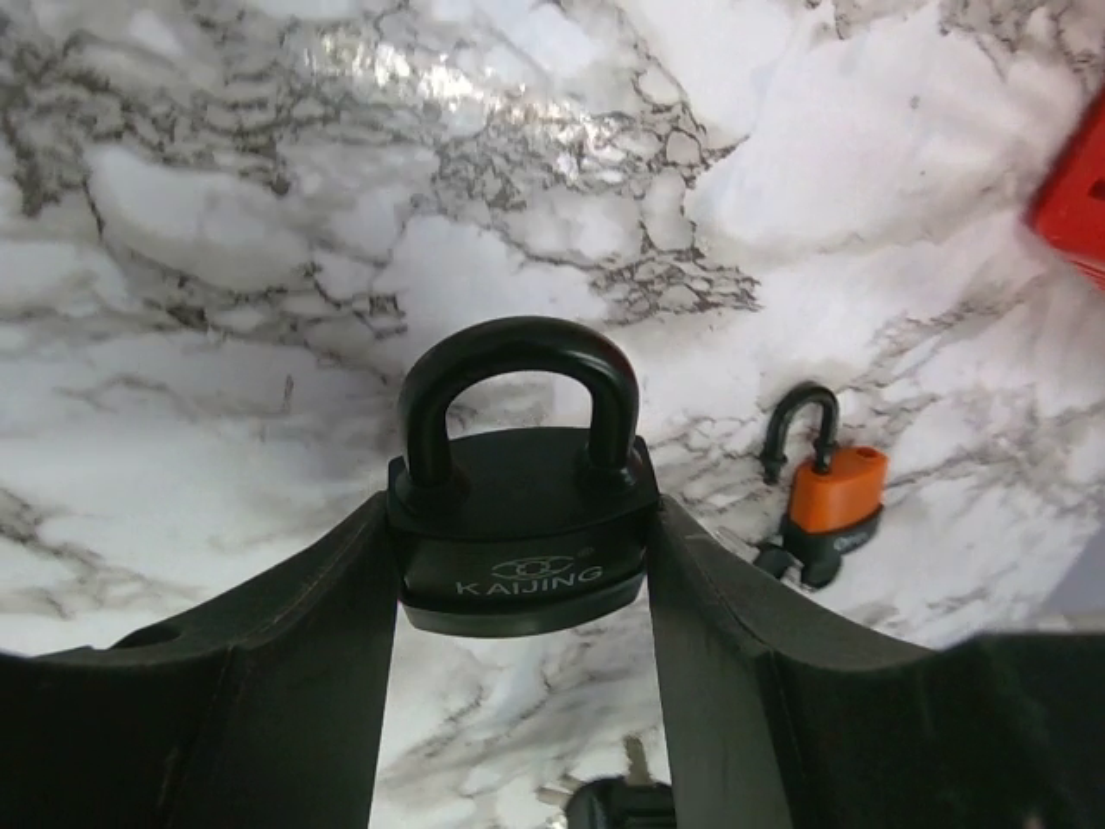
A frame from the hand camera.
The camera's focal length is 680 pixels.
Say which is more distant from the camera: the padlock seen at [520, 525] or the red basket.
the red basket
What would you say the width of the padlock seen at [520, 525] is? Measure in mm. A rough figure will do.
53 mm
